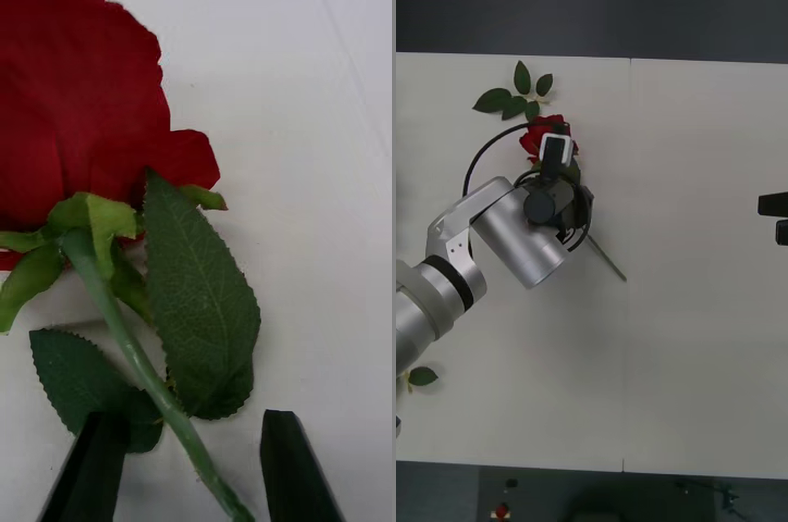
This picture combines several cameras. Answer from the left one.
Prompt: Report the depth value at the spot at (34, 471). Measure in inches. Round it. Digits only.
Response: 4

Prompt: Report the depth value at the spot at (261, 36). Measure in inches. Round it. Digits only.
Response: 7

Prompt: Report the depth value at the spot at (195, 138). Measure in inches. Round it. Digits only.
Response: 4

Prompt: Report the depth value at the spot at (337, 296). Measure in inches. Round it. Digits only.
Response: 5

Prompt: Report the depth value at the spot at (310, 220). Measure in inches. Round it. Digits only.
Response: 5

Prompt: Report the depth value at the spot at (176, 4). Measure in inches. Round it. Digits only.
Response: 7

